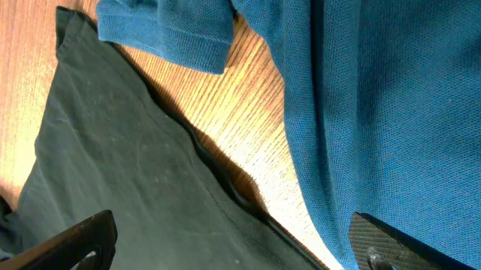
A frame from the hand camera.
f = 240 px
axial distance tip to the fabric near 122,157: 125 mm
left/right shift for the fabric near 122,157: 108 mm left
